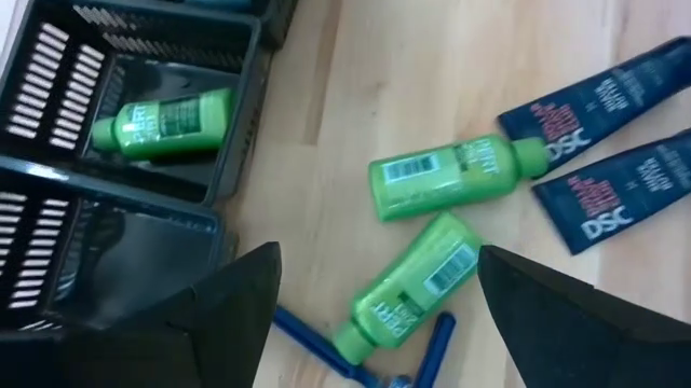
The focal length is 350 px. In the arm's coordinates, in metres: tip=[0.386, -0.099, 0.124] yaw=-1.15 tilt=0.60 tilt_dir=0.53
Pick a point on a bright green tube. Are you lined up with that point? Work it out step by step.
Bright green tube: at (416, 286)
Spot straight below the gripper: (379, 269)
Gap right in the picture ~ 0.020 m
Gap up in the picture ~ -0.009 m
Picture right, in the arm's axes = (cos(yaw), sin(yaw)) = (cos(-1.15), sin(-1.15)) = (0.408, -0.913)
Picture up, in the arm's axes = (-sin(yaw), cos(yaw)) = (0.913, 0.408)
Move = gap right * picture right + gap up * picture up = 0.020 * (0.408, -0.913) + (-0.009) * (0.913, 0.408) = (0.000, -0.022) m
New position = tip + move = (0.386, -0.099) + (0.000, -0.022) = (0.386, -0.121) m
Length of the move = sqrt(0.000**2 + (-0.022)**2) = 0.022 m
Lined up (within 0.02 m)? 0.022 >= 0.02, so no
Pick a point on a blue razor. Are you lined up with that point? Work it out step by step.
Blue razor: at (323, 345)
Spot straight below the gripper: (379, 269)
Gap right in the picture ~ -0.035 m
Gap up in the picture ~ -0.044 m
Picture right, in the arm's axes = (cos(yaw), sin(yaw)) = (cos(-1.15), sin(-1.15)) = (0.408, -0.913)
Picture up, in the arm's axes = (-sin(yaw), cos(yaw)) = (0.913, 0.408)
Move = gap right * picture right + gap up * picture up = -0.035 * (0.408, -0.913) + (-0.044) * (0.913, 0.408) = (-0.054, 0.014) m
New position = tip + move = (0.386, -0.099) + (-0.054, 0.014) = (0.332, -0.085) m
Length of the move = sqrt((-0.054)**2 + 0.014**2) = 0.056 m
Lined up (within 0.02 m)? 0.056 >= 0.02, so no
